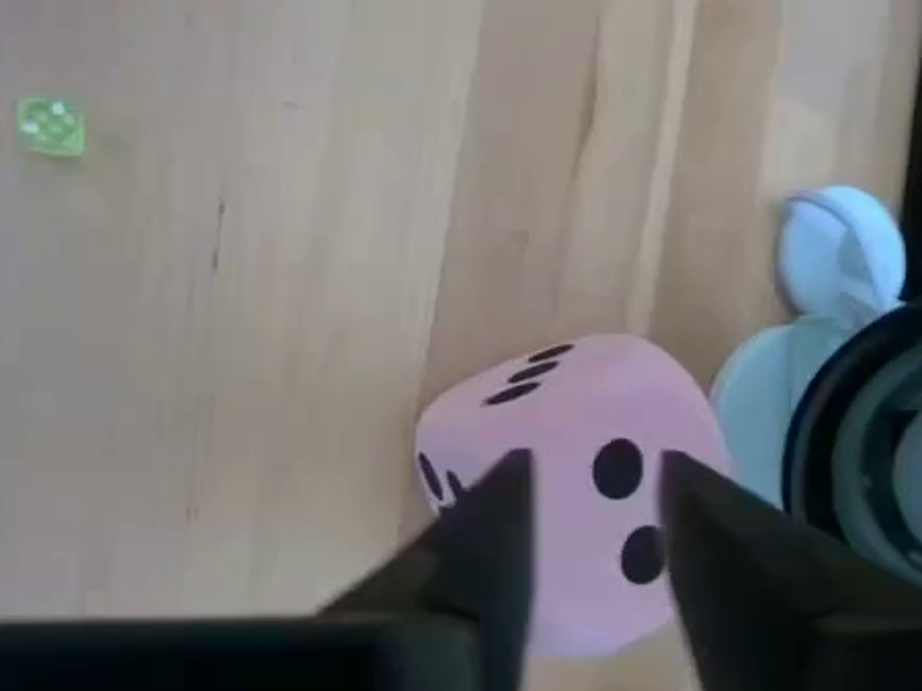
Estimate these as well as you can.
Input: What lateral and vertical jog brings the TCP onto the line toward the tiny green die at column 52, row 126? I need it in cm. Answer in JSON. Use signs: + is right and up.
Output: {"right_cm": -16, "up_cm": 6}
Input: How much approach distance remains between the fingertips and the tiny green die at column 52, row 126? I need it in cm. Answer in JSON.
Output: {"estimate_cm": 11}
